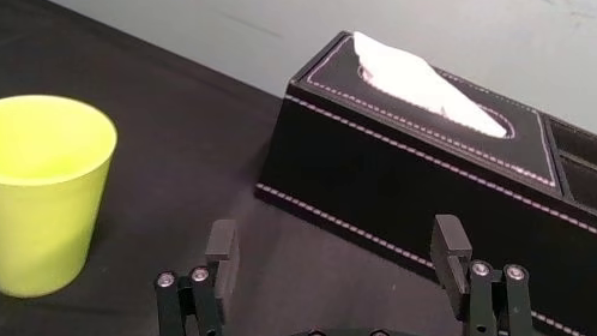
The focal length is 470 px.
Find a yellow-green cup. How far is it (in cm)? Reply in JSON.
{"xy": [31, 187], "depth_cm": 17.8}
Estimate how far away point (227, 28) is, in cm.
74.0
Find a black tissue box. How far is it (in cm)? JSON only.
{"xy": [469, 174], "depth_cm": 27.3}
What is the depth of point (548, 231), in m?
0.270
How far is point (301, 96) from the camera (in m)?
0.287
